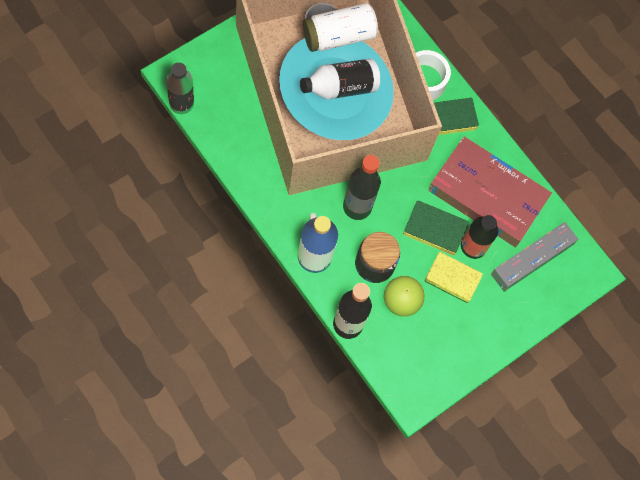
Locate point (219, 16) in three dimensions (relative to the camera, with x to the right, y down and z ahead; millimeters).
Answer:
(-287, -639, 3304)

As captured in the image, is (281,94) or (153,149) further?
(153,149)

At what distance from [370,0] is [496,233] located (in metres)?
0.61

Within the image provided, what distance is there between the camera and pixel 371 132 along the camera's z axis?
2332 mm

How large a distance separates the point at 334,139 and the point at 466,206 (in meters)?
0.30

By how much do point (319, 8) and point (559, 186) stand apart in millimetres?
1097

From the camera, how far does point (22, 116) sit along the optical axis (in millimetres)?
3158

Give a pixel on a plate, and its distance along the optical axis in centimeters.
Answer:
(335,111), 234.0 centimeters

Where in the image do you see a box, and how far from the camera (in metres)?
[489,190], 2.336 metres

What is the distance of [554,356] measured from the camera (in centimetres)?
305.6

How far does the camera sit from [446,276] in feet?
7.50

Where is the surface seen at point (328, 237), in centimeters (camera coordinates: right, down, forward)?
(1.6, -0.5, 215.0)

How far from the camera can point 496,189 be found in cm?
233.8

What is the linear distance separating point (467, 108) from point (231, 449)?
1.08 meters

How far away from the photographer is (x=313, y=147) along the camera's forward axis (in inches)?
93.65

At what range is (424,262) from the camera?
2320mm

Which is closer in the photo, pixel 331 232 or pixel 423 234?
pixel 331 232

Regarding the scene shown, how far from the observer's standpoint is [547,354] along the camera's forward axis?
120.32 inches

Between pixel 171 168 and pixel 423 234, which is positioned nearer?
pixel 423 234
